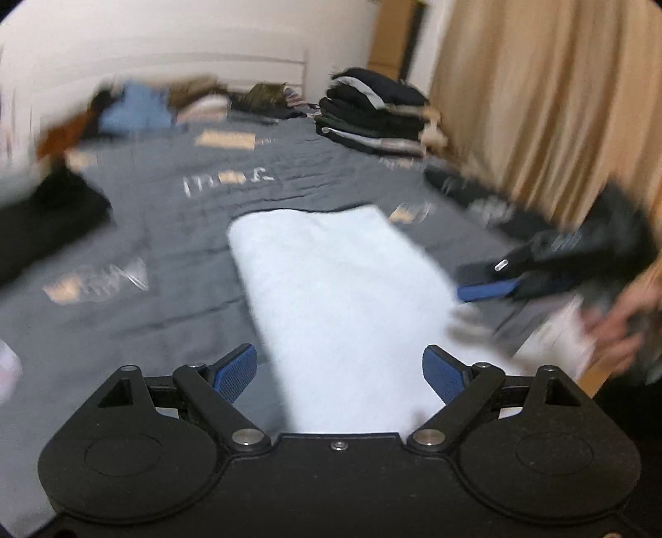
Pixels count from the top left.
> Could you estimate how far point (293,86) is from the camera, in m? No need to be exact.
Close to 1.68 metres.
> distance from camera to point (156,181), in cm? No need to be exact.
53 centimetres from the camera.
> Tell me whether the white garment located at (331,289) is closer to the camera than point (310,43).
Yes.
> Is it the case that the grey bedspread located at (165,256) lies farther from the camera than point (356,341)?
Yes.
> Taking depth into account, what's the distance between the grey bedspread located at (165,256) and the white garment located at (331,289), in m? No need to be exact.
0.23 metres
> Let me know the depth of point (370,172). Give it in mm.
Estimated at 743 millimetres.
